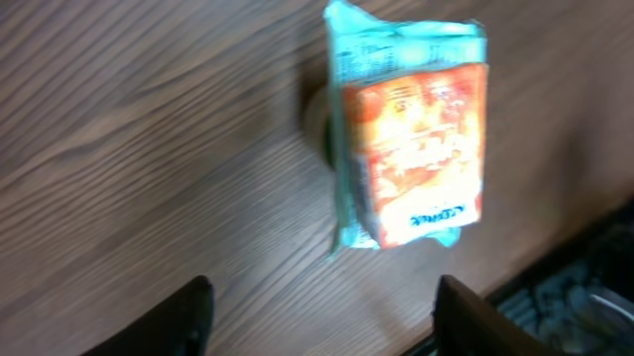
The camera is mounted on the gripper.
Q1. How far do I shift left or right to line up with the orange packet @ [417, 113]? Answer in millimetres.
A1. My estimate is 40mm to the right.

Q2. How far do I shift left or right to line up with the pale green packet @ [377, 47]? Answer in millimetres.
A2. My estimate is 27mm to the right.

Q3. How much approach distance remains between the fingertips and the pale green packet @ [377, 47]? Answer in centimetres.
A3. 8.0cm.

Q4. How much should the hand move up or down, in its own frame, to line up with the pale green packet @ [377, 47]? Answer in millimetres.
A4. Go 62mm up.

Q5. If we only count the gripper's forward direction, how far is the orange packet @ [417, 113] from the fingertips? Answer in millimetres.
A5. About 54mm along the axis.

